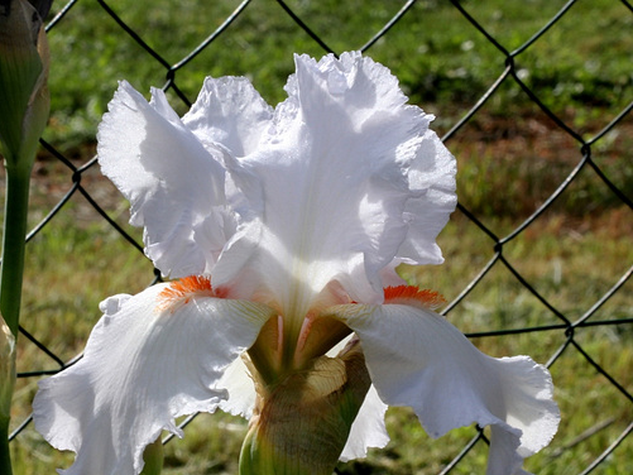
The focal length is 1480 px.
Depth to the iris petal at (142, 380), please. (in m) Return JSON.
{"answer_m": 0.379}
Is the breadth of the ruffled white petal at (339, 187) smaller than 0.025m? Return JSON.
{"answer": false}
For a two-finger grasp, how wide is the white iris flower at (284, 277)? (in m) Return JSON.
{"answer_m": 0.121}
